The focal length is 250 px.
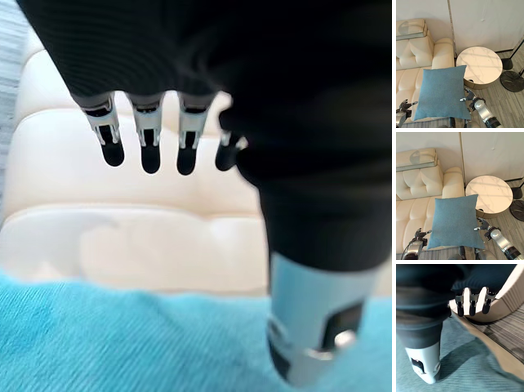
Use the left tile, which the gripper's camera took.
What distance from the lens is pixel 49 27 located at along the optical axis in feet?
0.218

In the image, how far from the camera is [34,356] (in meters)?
0.095

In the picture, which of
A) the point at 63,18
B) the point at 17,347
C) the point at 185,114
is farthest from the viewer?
the point at 185,114

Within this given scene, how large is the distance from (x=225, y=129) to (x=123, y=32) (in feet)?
0.110

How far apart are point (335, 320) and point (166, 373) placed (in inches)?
2.57

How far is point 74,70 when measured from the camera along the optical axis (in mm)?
82

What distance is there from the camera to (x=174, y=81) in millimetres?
85

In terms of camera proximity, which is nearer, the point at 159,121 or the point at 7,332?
the point at 7,332

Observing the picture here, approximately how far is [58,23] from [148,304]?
0.111 meters

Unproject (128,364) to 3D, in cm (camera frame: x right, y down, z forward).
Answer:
(-2.6, 6.6, 9.6)

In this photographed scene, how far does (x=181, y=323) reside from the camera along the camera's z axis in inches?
4.51

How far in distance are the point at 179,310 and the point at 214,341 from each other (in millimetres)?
21

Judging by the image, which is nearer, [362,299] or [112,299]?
[362,299]

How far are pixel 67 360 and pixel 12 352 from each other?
23mm

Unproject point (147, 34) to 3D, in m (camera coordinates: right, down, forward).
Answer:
(-0.011, -0.038, 0.062)

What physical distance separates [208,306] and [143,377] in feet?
0.146

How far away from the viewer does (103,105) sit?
13.0 centimetres

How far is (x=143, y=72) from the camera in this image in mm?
79

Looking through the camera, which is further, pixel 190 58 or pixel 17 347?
pixel 17 347

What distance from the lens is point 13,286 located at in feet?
0.378

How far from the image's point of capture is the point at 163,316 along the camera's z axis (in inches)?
4.54

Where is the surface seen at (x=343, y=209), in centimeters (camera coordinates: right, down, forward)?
(3.0, 0.3, 5.3)

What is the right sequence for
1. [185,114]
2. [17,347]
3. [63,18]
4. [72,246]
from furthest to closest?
[72,246] > [185,114] > [17,347] > [63,18]
